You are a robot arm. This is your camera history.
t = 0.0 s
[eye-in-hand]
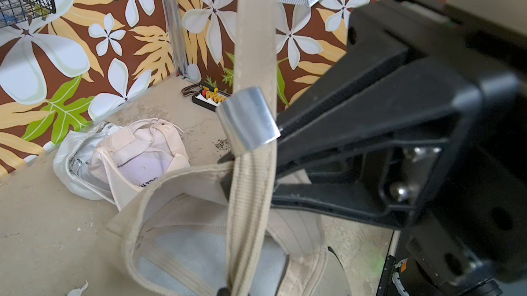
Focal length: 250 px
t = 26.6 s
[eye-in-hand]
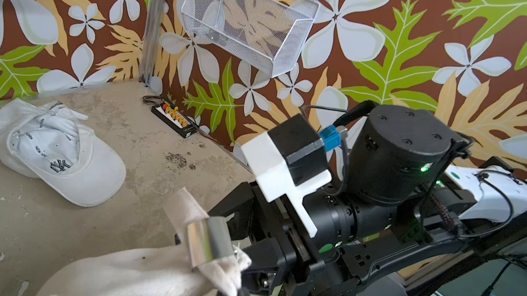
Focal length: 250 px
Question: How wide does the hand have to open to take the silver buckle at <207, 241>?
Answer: Approximately 17 millimeters

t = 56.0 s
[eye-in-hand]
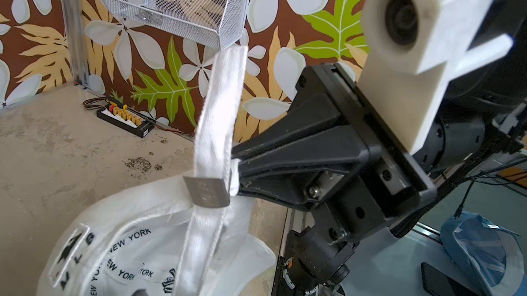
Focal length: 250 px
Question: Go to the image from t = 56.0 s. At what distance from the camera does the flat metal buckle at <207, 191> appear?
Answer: Approximately 113 millimeters

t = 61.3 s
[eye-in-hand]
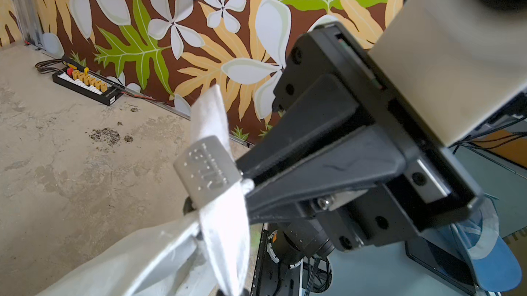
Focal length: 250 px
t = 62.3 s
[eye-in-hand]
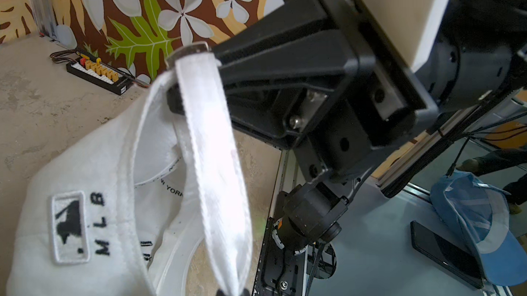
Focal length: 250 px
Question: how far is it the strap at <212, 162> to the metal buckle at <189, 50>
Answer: Approximately 48 millimeters

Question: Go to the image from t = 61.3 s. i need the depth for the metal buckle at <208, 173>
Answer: Approximately 88 millimeters

